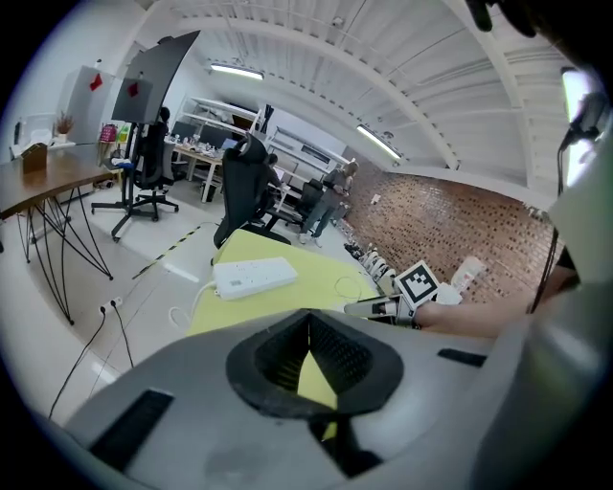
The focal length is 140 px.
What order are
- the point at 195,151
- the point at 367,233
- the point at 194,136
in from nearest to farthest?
the point at 195,151, the point at 194,136, the point at 367,233

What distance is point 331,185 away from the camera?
2.27 meters

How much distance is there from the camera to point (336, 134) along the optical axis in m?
3.14

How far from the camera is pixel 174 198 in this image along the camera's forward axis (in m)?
1.76

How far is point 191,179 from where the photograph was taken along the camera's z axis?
260.7cm

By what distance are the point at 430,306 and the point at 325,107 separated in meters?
3.93

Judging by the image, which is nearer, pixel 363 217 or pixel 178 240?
pixel 178 240

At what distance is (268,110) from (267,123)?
1.835 ft

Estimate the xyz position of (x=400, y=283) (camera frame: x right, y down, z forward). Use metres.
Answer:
(0.168, 0.075, 0.228)

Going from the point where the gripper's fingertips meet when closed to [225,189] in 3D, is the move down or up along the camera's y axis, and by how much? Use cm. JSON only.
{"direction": "up", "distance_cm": 34.3}

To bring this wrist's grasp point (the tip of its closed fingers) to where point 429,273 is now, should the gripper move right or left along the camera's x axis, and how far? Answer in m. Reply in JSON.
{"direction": "right", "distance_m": 0.208}

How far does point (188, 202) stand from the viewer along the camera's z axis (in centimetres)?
187.9

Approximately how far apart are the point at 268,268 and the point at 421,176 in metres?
3.87

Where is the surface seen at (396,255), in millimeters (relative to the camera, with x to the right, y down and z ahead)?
(1866, 272, 2749)

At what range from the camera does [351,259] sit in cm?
308.8

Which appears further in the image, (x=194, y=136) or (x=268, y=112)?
(x=268, y=112)

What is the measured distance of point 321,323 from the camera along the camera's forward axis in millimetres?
89

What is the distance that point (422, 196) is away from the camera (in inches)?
98.96

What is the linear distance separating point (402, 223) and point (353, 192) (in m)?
2.89

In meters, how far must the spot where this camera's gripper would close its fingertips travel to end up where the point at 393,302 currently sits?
0.21

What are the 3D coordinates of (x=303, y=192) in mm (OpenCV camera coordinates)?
(-77, -1034, 2940)

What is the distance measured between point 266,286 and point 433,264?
275.0 cm

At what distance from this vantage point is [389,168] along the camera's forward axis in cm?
362.9

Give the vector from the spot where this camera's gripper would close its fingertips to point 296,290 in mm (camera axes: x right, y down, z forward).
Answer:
(-38, 86, 292)

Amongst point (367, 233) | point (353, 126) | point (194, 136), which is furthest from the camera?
point (367, 233)

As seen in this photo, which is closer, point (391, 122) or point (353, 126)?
point (391, 122)

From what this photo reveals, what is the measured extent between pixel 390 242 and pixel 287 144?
168.76 inches
